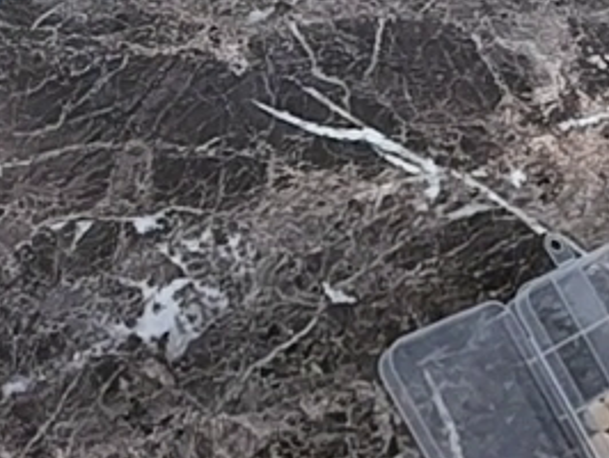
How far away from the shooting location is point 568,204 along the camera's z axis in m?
0.329

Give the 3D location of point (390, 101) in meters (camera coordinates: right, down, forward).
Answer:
(0.035, -0.054, 0.328)

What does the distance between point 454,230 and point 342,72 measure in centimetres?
8.2

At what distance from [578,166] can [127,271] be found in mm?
202

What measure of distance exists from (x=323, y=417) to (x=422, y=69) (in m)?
0.161

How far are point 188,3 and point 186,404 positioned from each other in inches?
6.63

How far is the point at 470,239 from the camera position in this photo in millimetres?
309

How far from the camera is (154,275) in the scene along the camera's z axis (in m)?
0.271

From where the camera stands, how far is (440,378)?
11.01 inches

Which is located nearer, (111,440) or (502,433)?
(111,440)

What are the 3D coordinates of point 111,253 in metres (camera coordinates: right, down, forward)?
(-0.068, 0.007, 0.271)

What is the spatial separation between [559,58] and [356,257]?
6.26 inches

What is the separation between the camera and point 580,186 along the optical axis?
0.335 meters

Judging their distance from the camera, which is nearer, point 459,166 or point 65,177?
point 65,177

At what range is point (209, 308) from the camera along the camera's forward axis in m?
0.271

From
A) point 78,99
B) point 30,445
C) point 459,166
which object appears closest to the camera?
point 30,445

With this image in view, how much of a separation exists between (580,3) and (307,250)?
0.713 feet

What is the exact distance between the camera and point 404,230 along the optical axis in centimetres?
30.2

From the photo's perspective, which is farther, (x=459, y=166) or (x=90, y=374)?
(x=459, y=166)

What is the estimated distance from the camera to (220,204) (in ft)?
0.946

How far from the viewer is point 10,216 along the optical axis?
0.267 m

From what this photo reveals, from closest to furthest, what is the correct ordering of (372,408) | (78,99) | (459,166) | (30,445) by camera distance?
(30,445), (372,408), (78,99), (459,166)

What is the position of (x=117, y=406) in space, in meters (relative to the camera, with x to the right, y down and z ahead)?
(-0.062, 0.056, 0.249)
